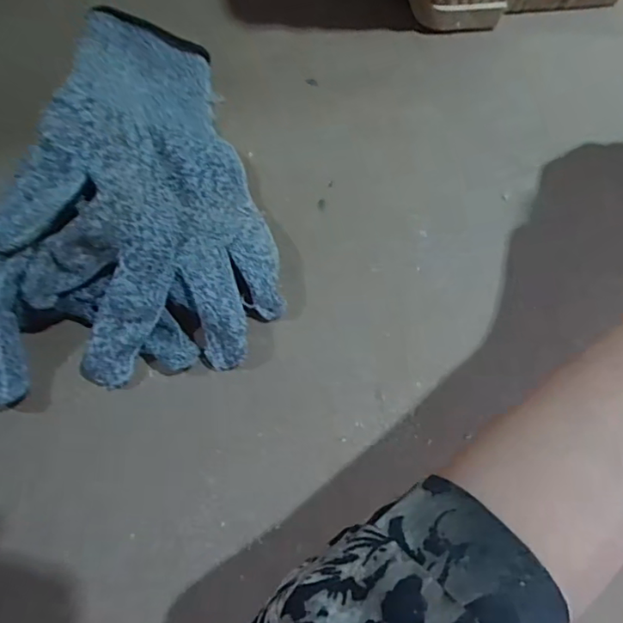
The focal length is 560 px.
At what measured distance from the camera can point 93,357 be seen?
0.883 ft

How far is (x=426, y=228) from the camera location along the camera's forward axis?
0.322 metres

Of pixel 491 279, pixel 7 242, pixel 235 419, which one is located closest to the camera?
pixel 7 242

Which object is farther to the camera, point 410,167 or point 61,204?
point 410,167

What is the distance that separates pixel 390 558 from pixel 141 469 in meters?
0.162

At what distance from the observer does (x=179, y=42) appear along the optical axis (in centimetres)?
32.1

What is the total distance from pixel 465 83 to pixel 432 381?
18.8 centimetres

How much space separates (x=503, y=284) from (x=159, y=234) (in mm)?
184

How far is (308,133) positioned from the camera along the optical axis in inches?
13.24

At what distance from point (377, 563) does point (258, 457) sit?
0.470 ft

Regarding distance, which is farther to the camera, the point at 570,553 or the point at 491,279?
the point at 491,279

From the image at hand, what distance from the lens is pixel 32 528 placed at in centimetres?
26.1

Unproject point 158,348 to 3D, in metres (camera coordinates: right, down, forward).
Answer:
(-0.076, 0.018, 0.275)

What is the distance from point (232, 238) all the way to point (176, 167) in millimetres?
54

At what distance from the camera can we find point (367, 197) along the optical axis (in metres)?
0.327

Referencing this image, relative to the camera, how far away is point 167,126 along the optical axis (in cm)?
30.9

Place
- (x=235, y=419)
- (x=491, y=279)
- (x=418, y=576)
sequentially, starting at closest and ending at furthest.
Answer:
1. (x=418, y=576)
2. (x=235, y=419)
3. (x=491, y=279)

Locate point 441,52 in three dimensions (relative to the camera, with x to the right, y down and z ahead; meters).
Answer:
(0.080, -0.160, 0.357)

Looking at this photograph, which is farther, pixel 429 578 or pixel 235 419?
pixel 235 419

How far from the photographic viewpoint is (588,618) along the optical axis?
269 mm

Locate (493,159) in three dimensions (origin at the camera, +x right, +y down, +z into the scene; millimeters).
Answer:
(106, -89, 335)

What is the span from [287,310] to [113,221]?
0.099 m

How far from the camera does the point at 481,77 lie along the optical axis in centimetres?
35.5
